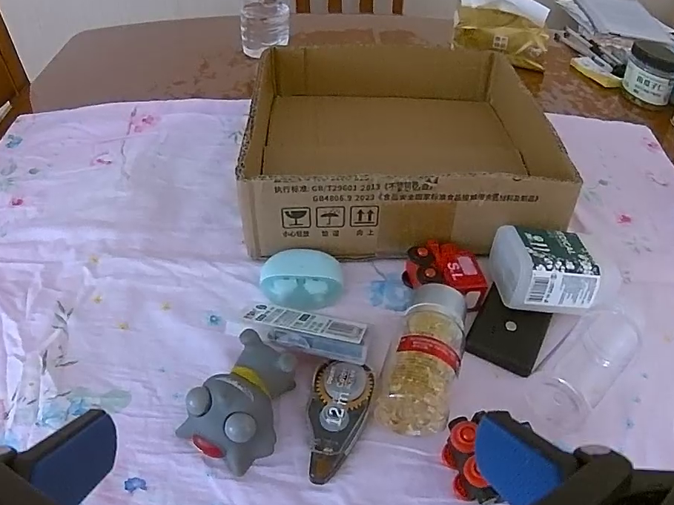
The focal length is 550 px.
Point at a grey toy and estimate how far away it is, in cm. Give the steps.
Position in the image: (230, 414)
Endpoints: (207, 455), (278, 350)
Size in pixels = √((278 − 207)² + (455 − 350)²) = 127 px
Real size ≈ 7.3 cm
Depth = focal length × real size / size in pixels = 550 × 7.3 / 127 = 31.6 cm
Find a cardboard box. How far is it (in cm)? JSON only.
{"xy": [371, 149], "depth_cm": 50.3}
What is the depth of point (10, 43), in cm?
65.4
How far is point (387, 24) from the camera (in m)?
0.761
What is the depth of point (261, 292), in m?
0.402
